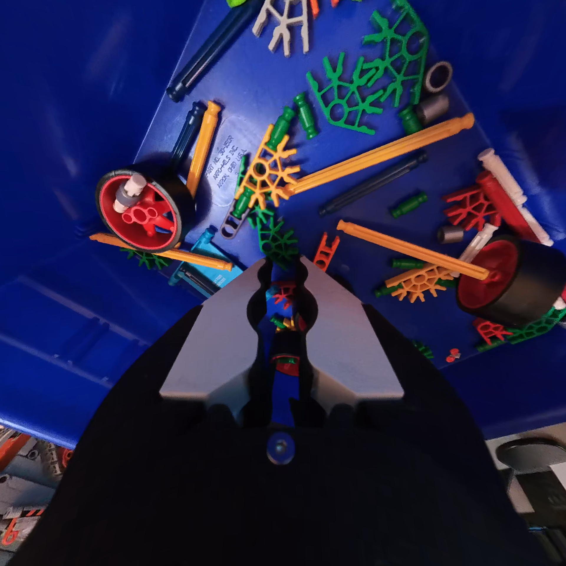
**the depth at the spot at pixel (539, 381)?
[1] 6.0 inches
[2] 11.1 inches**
1

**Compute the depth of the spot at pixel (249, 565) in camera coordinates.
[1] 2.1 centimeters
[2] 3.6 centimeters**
2

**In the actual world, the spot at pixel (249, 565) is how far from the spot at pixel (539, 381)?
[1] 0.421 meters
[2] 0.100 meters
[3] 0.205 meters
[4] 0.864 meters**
3

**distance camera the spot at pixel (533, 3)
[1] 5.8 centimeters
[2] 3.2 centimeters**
1

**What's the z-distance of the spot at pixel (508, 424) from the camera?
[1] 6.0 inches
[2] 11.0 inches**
1

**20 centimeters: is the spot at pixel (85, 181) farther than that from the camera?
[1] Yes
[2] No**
2

